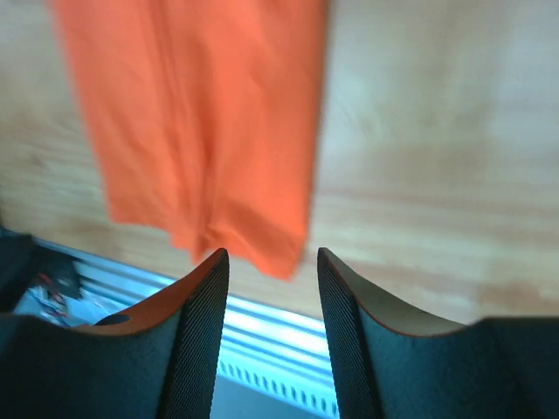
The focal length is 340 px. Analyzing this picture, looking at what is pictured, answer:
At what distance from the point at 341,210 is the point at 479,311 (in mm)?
118

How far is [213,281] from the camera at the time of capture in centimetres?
10.7

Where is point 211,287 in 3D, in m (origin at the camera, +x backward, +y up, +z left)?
(-0.104, -0.025, 0.020)

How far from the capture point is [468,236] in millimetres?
216

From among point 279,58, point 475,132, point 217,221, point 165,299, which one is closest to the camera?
point 165,299

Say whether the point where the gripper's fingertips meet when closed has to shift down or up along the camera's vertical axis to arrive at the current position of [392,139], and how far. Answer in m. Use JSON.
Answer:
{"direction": "up", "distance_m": 0.063}

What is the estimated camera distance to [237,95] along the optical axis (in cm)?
23.8

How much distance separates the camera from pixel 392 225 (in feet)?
0.772

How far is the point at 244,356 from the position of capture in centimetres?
37.6

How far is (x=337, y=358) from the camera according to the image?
101mm

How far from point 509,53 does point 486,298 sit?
0.504 feet

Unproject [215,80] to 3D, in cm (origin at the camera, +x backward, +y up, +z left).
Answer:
(-24.1, 9.1, 4.3)

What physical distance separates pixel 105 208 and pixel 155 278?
0.097 metres

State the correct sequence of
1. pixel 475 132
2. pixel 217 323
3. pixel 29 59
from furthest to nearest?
pixel 29 59 > pixel 475 132 > pixel 217 323

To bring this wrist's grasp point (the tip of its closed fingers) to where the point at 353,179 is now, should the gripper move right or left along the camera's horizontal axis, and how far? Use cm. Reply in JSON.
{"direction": "right", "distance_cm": 5.5}

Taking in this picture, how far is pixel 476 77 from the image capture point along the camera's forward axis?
17.8 centimetres

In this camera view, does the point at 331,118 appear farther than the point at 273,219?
No

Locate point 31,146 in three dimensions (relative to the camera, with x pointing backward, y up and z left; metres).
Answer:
(-0.387, 0.072, 0.283)

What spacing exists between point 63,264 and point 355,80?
0.448 metres

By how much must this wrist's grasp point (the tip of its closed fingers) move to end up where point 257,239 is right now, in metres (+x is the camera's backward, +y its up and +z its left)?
(-0.132, -0.006, 0.014)

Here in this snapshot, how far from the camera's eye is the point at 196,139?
26.4 centimetres

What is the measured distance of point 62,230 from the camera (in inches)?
17.23

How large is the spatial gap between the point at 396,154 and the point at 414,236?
0.195 ft

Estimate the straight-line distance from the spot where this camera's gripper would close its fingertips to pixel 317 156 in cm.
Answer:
11.0

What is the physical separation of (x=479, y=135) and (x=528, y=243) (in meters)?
0.074

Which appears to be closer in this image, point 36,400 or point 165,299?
point 36,400

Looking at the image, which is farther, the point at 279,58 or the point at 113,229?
the point at 113,229
